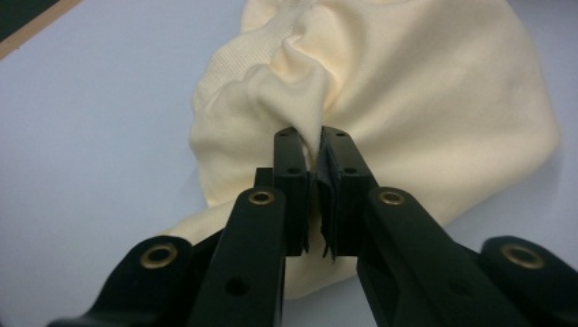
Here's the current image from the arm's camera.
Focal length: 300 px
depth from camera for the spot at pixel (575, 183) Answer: About 13.6 centimetres
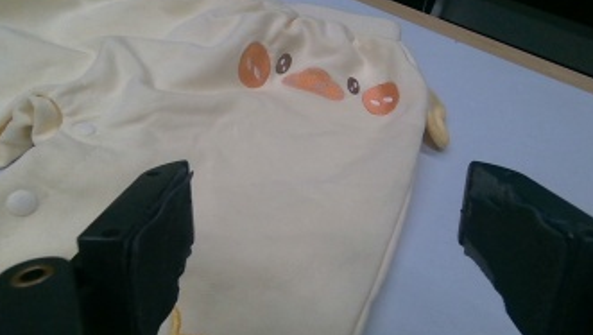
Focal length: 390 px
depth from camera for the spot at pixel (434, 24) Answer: About 44.1 centimetres
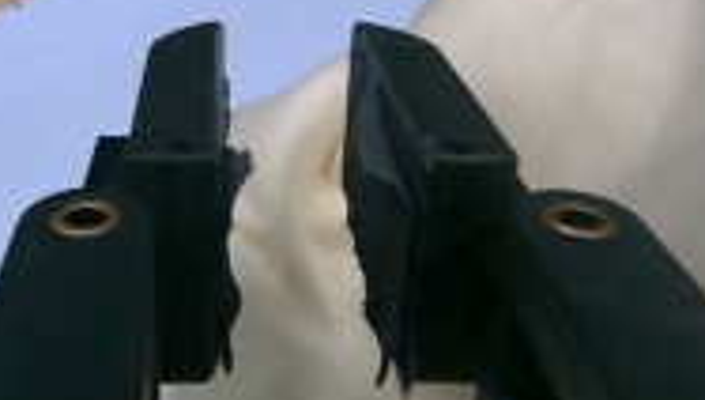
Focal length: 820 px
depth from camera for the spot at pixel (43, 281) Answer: About 6.6 centimetres
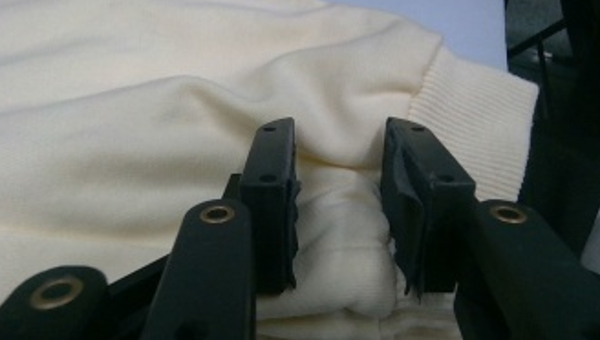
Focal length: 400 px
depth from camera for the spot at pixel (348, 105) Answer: About 9.2 centimetres
